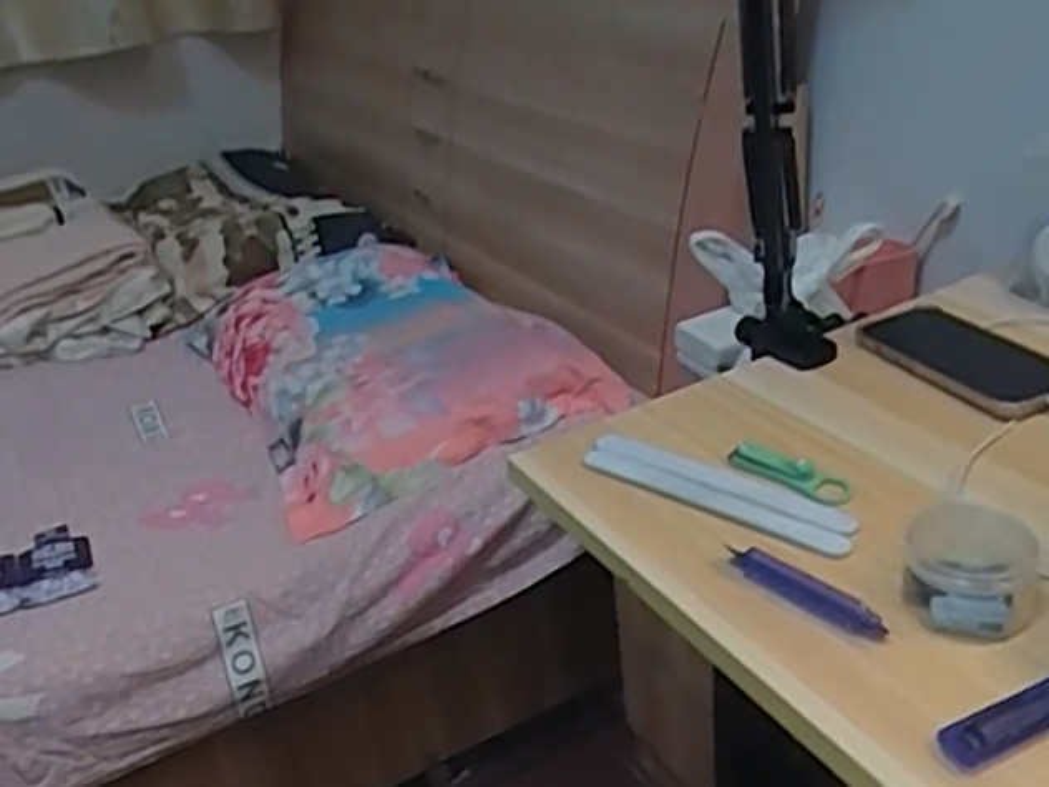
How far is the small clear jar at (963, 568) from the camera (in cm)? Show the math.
Edges: (970, 502), (970, 637)
Physical span ≈ 6.5 cm
Span in pixels = 637 − 502 = 135 px
Focal length ≈ 1040 px
Distance = focal length × physical span ÷ span in pixels = 1040 × 6.5 ÷ 135 = 50.1 cm
